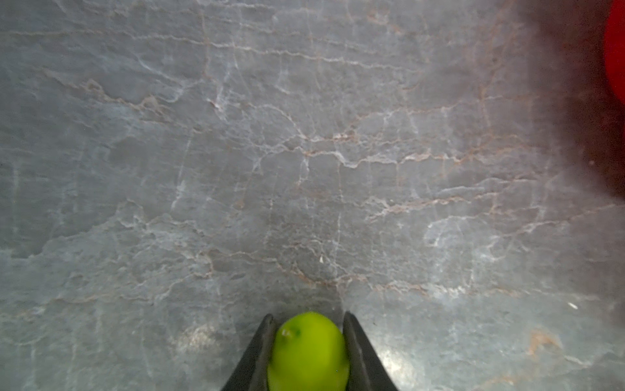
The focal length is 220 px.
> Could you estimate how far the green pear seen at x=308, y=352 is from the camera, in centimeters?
About 8.1 cm.
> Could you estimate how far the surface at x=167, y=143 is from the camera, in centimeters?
About 9.4 cm.
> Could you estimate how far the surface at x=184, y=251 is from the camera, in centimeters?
About 9.4 cm.
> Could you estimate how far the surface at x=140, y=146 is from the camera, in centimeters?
About 9.3 cm.
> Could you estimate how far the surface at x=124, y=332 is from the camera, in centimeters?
About 9.1 cm.
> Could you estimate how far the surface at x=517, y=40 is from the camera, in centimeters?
About 11.3 cm.
